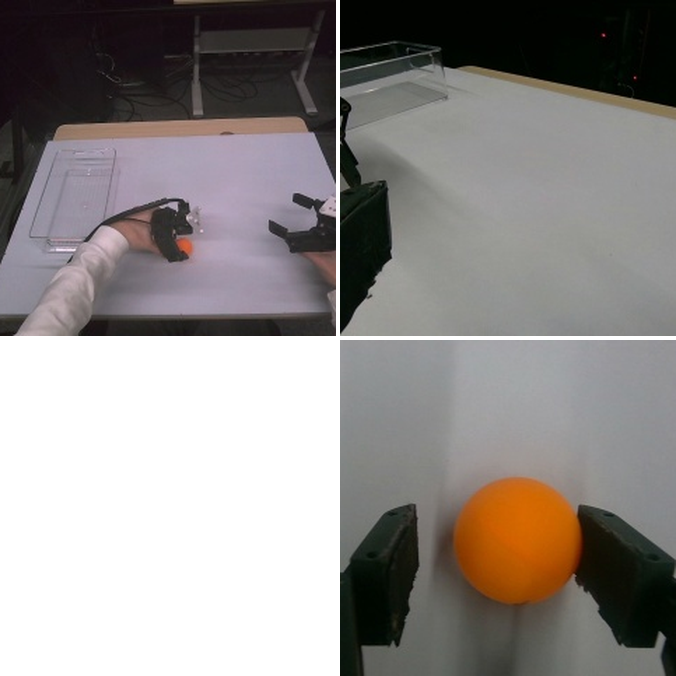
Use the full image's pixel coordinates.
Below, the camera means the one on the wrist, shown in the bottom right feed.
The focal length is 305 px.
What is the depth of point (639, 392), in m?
0.12
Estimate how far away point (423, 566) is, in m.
0.13
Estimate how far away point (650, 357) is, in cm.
11.9
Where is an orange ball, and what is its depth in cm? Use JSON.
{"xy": [517, 541], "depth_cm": 8.6}
